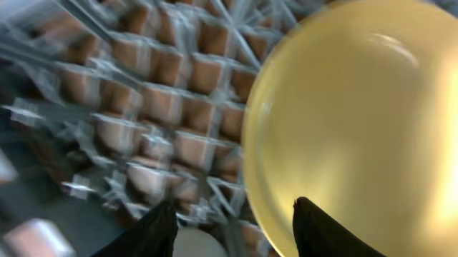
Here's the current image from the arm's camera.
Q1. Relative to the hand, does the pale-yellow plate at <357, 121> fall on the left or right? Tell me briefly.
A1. The pale-yellow plate at <357, 121> lies to the gripper's right.

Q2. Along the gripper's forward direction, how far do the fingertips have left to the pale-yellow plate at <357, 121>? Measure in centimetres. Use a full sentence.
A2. Measured along the approach axis, the fingertips are short of the pale-yellow plate at <357, 121> by 12.9 cm.

